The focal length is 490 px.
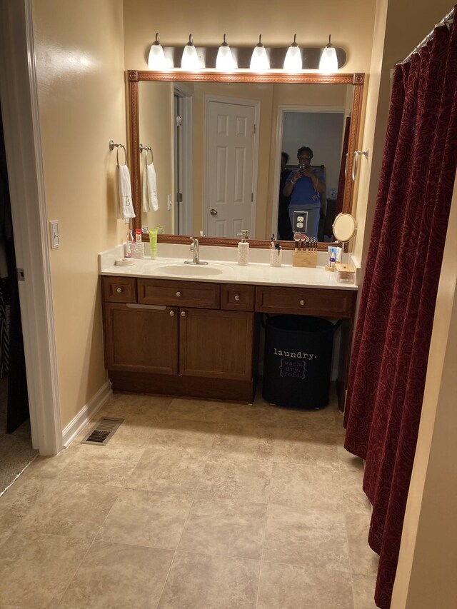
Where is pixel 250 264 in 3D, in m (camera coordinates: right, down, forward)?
(0.15, -0.27, 3.30)

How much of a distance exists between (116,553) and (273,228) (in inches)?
83.4

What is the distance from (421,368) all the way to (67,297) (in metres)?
1.79

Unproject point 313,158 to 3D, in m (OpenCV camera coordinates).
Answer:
(0.53, -0.92, 3.10)

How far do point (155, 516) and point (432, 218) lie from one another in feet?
5.27

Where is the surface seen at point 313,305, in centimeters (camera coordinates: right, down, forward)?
(48, 1, 283)

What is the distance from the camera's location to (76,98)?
2.48m

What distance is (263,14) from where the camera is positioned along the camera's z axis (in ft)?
9.70

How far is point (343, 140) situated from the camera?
305 cm

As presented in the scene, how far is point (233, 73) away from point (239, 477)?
2369 mm

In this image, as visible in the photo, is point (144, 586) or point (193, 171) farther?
point (193, 171)

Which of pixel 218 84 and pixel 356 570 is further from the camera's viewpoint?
pixel 218 84

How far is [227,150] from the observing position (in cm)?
319

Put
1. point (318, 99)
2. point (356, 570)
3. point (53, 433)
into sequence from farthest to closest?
point (318, 99), point (53, 433), point (356, 570)

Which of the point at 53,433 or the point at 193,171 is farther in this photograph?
the point at 193,171

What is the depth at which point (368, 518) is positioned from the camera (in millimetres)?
2107

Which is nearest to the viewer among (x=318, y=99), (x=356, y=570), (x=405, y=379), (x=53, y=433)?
(x=405, y=379)

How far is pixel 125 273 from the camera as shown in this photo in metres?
2.91

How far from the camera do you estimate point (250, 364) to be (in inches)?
117

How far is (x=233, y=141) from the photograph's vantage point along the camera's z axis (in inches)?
125

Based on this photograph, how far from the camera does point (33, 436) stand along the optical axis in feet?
8.18

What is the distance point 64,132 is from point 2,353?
1706 millimetres

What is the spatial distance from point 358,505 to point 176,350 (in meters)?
1.36
